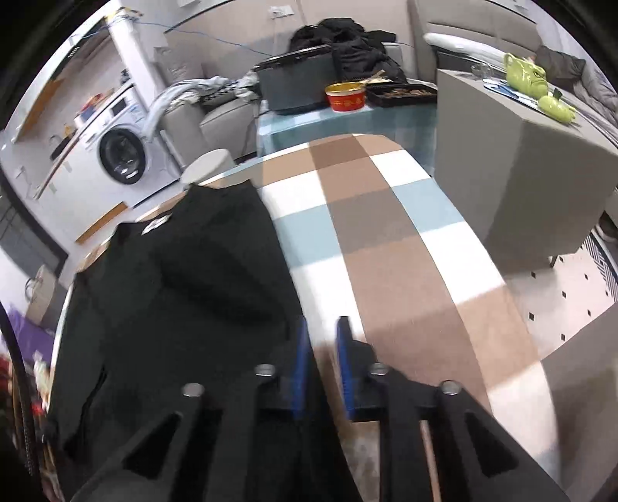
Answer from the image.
point [484, 251] depth (mm): 157
point [370, 88] distance from lens (mm): 612
dist point [484, 251] to point [500, 357] (mm): 85
Euclidean point [244, 165]–point [513, 354] (mm): 381
point [357, 208] camera depth (mm): 213
depth at point [513, 354] (mm): 110
point [500, 357] vs point [244, 165] farther: point [244, 165]
